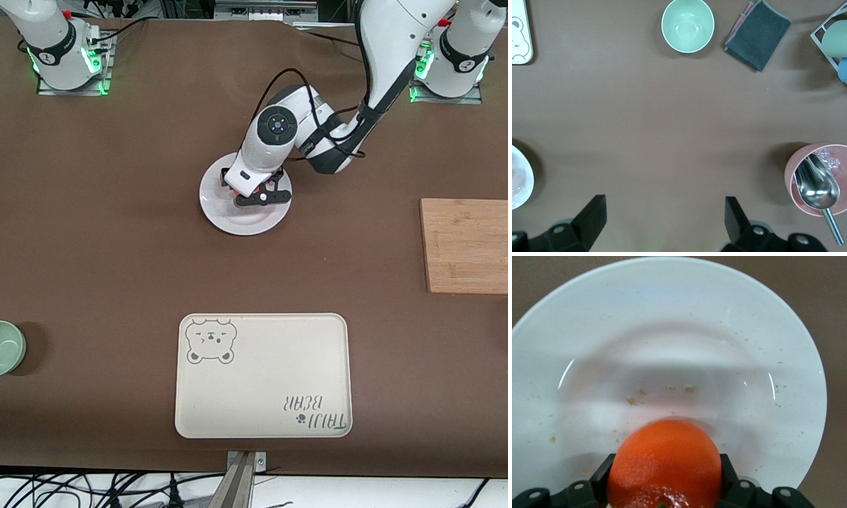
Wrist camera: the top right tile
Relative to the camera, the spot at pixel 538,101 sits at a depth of 0.545 metres.
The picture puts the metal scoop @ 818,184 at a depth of 0.514 metres.
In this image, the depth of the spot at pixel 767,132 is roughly 0.567 metres.
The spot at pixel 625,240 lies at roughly 0.642 metres from the camera.
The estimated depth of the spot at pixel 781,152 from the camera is 0.581 metres.
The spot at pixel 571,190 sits 0.603 metres from the camera.
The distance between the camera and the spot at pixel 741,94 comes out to 0.544 metres.
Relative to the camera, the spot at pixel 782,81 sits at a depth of 0.538 metres.
